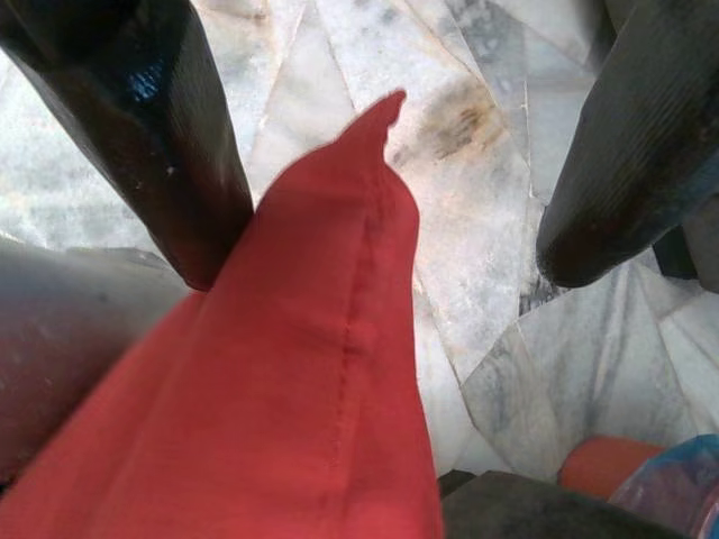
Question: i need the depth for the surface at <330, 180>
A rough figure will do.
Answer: I'd say 3 inches.

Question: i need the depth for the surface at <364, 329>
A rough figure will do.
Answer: I'd say 3 inches.

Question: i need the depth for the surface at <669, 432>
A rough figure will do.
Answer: I'd say 33 inches.

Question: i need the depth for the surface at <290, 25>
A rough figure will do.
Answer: I'd say 26 inches.

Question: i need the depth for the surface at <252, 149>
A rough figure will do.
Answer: I'd say 25 inches.

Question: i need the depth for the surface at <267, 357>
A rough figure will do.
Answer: I'd say 3 inches.

